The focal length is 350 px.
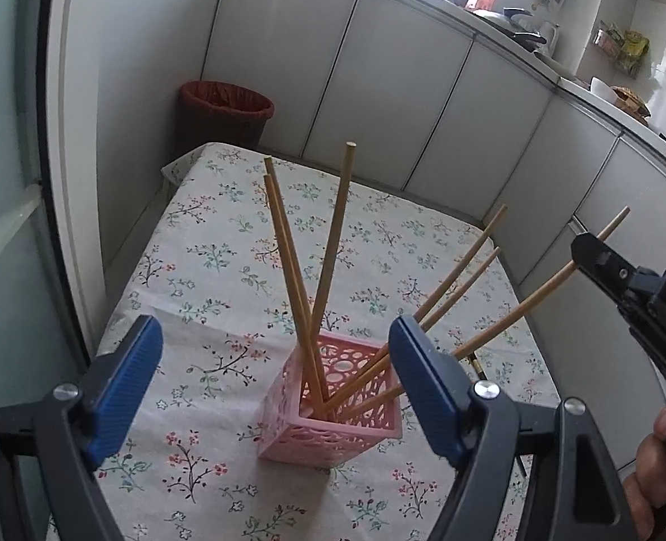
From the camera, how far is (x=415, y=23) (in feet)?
2.75

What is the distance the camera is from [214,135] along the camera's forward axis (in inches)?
30.43

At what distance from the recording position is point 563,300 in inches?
35.37

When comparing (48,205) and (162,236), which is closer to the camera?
(48,205)

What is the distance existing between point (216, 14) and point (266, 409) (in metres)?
1.05

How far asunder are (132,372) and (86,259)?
274mm

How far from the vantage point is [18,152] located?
0.483 ft

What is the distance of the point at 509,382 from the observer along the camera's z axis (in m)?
0.42

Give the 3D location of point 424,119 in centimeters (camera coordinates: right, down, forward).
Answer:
(32.6, -49.6, 106.8)

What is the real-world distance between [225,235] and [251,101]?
68.2 cm

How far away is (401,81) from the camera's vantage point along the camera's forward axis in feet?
3.19

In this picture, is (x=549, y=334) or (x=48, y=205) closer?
(x=48, y=205)

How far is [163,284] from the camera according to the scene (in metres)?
0.32

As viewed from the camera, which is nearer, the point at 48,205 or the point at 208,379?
the point at 48,205

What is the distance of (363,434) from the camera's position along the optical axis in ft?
0.65

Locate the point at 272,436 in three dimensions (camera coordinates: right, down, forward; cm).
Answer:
(-3.9, 12.1, 22.7)

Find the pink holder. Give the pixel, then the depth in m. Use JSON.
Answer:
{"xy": [331, 411], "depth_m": 0.241}

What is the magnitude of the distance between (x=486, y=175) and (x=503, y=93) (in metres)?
0.33
